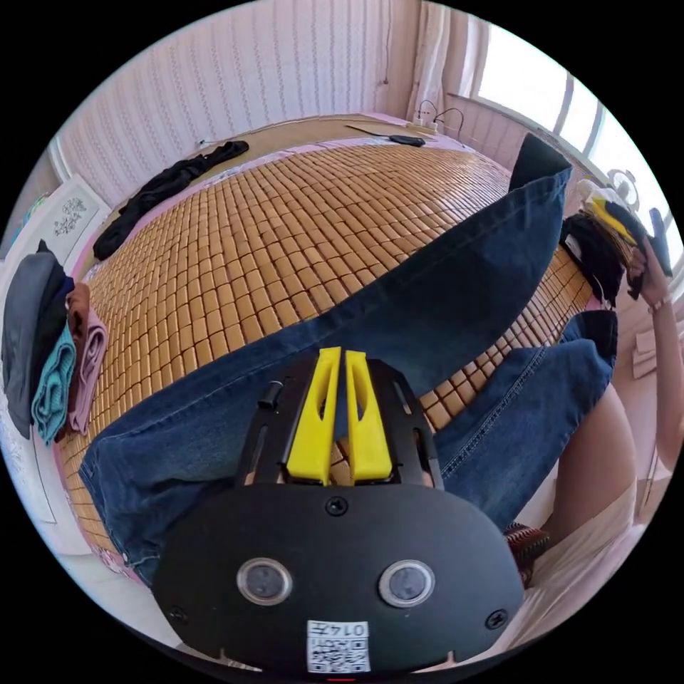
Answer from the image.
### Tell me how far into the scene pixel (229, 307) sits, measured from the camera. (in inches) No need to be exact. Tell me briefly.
Depth: 10 inches.

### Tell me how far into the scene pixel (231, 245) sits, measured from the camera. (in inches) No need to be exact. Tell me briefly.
Depth: 12 inches.

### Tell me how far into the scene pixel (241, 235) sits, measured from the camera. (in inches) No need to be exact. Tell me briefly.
Depth: 12 inches.

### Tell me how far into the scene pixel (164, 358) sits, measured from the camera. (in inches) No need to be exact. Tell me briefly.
Depth: 9 inches.

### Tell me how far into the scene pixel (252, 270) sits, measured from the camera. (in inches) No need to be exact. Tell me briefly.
Depth: 11 inches.

